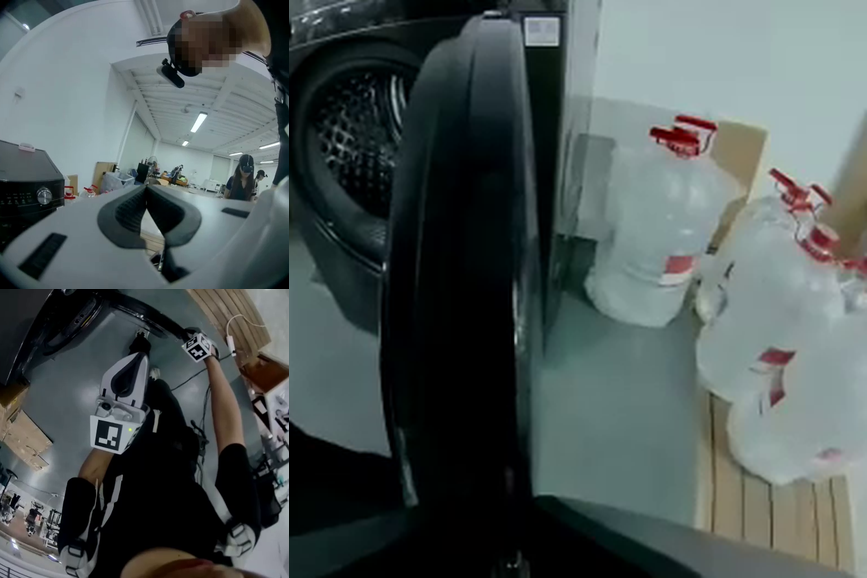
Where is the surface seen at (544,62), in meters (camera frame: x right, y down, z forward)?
(-0.030, -0.259, 0.347)

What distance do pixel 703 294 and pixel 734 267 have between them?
0.280 m

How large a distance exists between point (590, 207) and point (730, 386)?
0.679 meters

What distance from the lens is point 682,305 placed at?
1.006m

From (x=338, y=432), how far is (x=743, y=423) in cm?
97.0

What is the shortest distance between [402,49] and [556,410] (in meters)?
0.706

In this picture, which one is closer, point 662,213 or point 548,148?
point 548,148

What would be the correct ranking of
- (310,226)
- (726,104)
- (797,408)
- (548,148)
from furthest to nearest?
(726,104), (797,408), (310,226), (548,148)

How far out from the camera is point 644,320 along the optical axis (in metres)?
0.910

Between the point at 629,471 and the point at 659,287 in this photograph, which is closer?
the point at 629,471

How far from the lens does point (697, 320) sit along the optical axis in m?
1.013

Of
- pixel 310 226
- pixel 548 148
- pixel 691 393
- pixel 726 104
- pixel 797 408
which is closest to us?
pixel 548 148

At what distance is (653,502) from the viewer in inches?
23.47

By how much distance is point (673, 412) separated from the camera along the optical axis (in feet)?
2.475

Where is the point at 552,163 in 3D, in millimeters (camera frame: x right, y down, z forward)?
(-30, -166, 429)

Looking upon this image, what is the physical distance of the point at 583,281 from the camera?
3.337ft

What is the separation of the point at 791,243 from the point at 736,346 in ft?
0.905

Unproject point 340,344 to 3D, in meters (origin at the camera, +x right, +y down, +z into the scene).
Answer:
(-0.638, 0.139, 0.743)

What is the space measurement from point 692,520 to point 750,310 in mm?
482

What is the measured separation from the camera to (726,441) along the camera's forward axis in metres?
0.790

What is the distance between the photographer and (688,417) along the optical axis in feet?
2.471

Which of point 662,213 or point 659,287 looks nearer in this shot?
point 662,213

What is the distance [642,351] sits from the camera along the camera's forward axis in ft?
2.840
